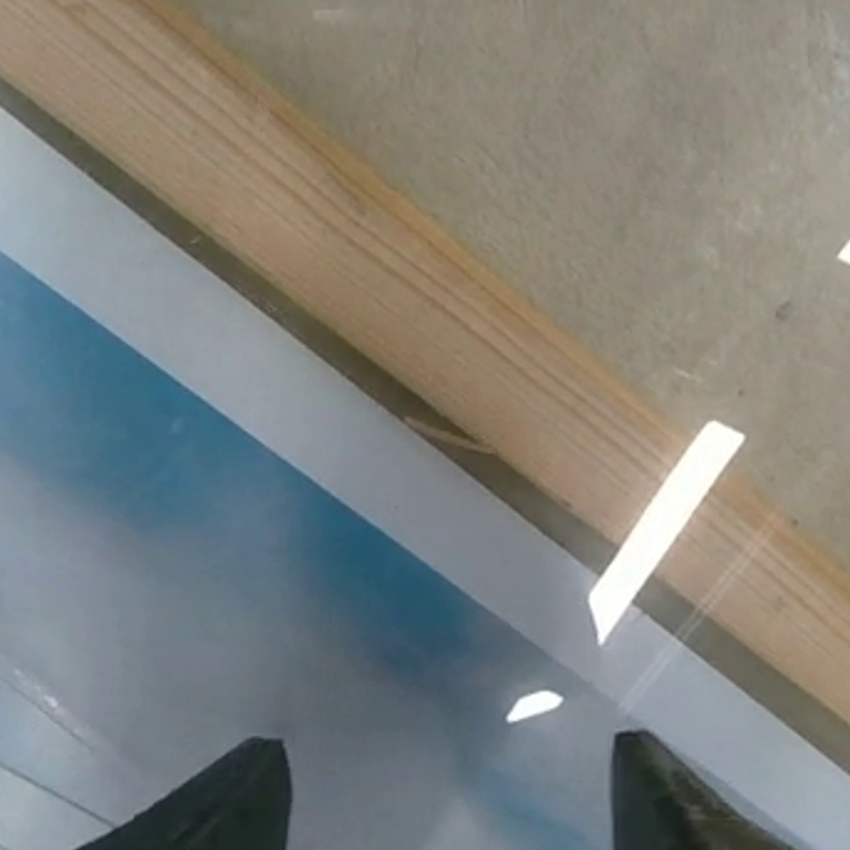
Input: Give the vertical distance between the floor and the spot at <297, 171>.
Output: 1.5 cm.
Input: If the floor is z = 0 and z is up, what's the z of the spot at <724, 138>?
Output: 0.0 cm.
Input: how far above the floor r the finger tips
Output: 2.2 cm.
